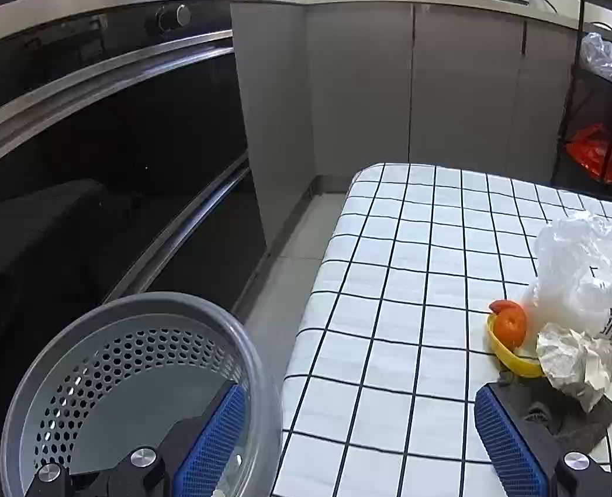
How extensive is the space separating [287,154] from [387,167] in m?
0.604

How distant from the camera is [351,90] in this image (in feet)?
3.790

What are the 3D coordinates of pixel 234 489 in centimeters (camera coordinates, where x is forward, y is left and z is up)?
(17.1, 4.7, -13.6)

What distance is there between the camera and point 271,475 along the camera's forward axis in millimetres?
189

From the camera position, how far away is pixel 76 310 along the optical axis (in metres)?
0.402

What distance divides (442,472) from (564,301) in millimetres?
146

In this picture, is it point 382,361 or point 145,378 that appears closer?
point 382,361

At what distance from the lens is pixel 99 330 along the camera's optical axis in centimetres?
31.8

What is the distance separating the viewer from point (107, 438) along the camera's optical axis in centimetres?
32.4

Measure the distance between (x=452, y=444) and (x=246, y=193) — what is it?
0.754m

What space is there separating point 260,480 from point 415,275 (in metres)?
0.238

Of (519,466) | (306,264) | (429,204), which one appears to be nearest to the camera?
(519,466)

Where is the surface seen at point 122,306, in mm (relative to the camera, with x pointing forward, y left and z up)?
(321, 184, -51)

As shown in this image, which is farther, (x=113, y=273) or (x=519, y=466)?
(x=113, y=273)

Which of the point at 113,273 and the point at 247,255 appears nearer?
the point at 113,273

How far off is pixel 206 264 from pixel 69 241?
1.143 ft

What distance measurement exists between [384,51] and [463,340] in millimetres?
1070

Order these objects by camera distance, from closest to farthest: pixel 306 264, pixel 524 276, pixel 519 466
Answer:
pixel 519 466, pixel 524 276, pixel 306 264

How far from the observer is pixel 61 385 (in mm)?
289

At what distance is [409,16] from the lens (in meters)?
0.939

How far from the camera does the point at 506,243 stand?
367 mm

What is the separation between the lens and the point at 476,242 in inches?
14.65

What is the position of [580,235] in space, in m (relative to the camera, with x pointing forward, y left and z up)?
(0.191, -0.183, 0.014)
